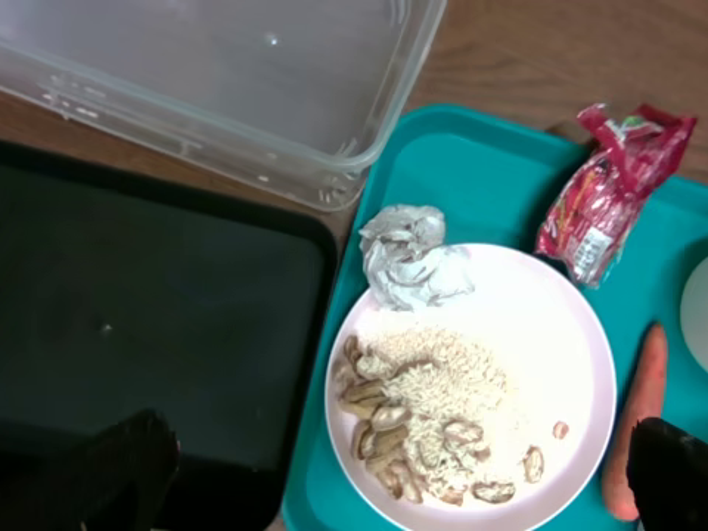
- Give the lateral move that would center the gripper on the plate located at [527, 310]. (in cm)
- right 8.2cm
- how far forward along the gripper's axis is the plate relative to the finger tips
(in cm)
- 20.0cm
